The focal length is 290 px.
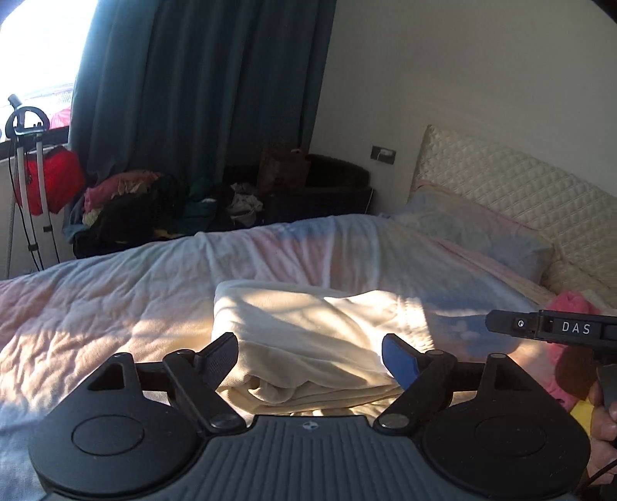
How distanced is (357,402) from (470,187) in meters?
1.119

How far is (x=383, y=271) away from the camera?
738 millimetres

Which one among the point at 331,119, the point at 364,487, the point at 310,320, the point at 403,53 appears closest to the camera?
the point at 364,487

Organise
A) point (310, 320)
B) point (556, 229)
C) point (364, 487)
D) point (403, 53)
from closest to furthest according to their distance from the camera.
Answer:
point (364, 487) → point (310, 320) → point (556, 229) → point (403, 53)

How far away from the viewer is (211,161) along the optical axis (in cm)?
158.7

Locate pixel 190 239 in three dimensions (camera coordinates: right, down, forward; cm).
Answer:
(-31.3, -7.3, 70.1)

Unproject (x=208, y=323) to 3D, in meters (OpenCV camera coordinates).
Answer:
(-0.176, 0.096, 0.467)

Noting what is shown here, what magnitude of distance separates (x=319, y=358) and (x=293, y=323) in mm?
78

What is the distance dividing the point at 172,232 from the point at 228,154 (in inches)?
30.47

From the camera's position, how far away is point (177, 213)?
1.136m

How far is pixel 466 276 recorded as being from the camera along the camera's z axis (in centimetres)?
76.4

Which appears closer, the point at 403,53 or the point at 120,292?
the point at 120,292

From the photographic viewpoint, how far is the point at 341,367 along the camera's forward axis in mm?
359

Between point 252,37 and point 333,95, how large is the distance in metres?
0.690

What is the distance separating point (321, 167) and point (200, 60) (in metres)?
1.028

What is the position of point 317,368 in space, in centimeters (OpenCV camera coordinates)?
(0.7, 12.8, 35.0)

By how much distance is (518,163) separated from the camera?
0.913 meters

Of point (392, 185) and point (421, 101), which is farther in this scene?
point (392, 185)

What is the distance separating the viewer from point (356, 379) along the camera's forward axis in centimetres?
35.6

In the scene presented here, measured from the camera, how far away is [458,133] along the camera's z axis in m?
1.143

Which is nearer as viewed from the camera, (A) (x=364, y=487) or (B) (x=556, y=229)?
(A) (x=364, y=487)

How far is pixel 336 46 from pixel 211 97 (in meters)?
0.961

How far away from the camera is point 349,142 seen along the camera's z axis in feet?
5.647
